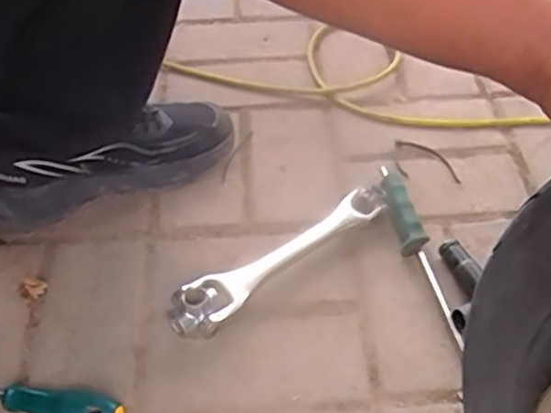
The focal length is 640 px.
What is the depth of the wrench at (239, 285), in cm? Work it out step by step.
Opposite edges: (173, 330), (374, 186)
Physical size across the view: about 23.0 cm
Size in pixels = sqrt((374 - 173)^2 + (330 - 186)^2) = 247 px
Distance = focal length * physical size / size in pixels = 640 * 23.0 / 247 = 59.6 cm
